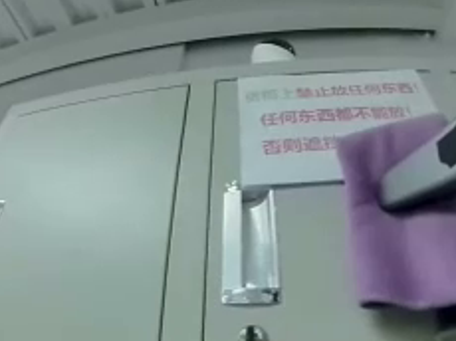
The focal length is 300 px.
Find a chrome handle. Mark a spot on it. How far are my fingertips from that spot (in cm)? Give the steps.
Where the fingertips would meet: pixel (245, 335), depth ≈ 11.0 cm
Chrome handle: pixel (248, 244), depth ≈ 22.9 cm
Ahead = object depth - fingertip depth = 22.9 - 11.0 = 11.9 cm
Right of the fingertips ≈ 1.0 cm
Down from the fingertips ≈ -1.7 cm
Total distance = √(ahead² + right² + down²) = √(11.9² + 1.0² + (-1.7)²) = 12.1 cm
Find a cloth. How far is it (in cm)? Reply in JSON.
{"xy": [419, 215], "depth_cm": 17.4}
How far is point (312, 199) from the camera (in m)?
0.24
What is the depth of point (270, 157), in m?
0.27
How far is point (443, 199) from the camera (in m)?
0.16
